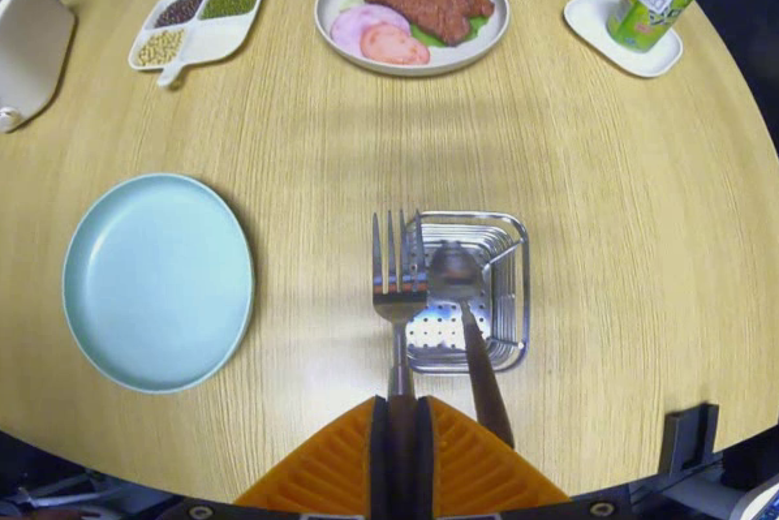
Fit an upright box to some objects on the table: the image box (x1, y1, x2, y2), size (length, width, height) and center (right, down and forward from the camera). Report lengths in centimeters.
1. light blue plate: [63, 173, 253, 394]; [21.6, 20.1, 1.9]; [-21.1, 3.0, 33.3] cm

